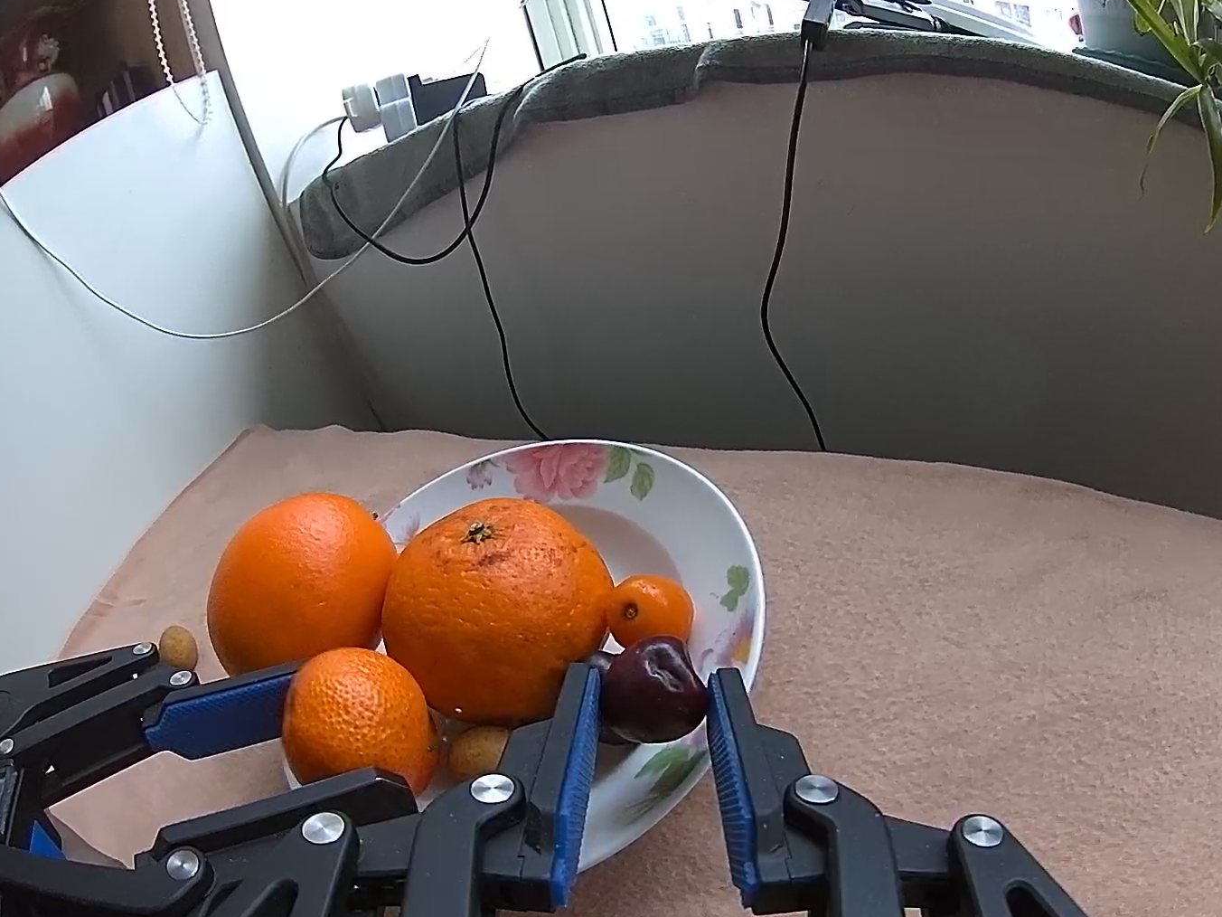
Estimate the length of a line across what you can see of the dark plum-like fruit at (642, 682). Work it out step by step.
Physical span ≈ 2.2 cm
Endpoints: (626, 648), (671, 741)
Apparent span = √((671 − 626)² + (741 − 648)²) = 103 px
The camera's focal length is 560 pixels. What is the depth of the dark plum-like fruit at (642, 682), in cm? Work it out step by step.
Depth = focal length × physical span / apparent span = 560 × 2.2 / 103 = 12.0 cm
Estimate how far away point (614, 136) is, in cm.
27.7
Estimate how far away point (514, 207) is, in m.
0.335
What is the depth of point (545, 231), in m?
0.342
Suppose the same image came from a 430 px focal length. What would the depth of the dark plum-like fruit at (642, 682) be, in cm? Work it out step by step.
Depth = focal length × physical span / apparent span = 430 × 2.2 / 103 = 9.2 cm
